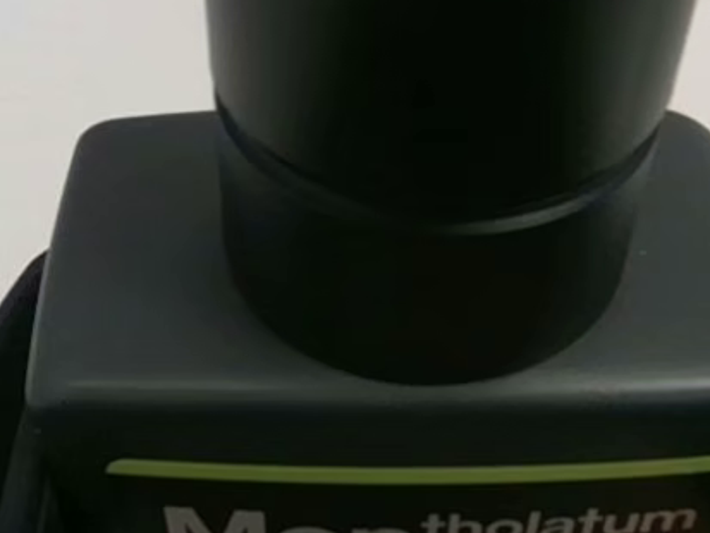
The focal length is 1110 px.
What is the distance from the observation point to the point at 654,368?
0.282 ft

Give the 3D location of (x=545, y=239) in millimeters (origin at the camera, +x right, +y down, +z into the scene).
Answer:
(13, -2, 76)

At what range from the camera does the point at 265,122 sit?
0.240 feet

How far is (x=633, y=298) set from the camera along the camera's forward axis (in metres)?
0.091

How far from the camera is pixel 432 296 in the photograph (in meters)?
0.078

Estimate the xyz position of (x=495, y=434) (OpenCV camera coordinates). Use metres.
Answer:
(0.011, 0.013, 0.086)

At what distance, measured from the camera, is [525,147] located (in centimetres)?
7.0

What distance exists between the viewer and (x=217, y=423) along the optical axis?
0.084 meters

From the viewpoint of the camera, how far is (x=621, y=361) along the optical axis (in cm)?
8.6

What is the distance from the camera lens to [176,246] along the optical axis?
0.310ft

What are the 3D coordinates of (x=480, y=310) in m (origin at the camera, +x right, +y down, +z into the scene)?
(0.009, 0.003, 0.079)

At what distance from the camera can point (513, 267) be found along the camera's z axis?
0.253 ft
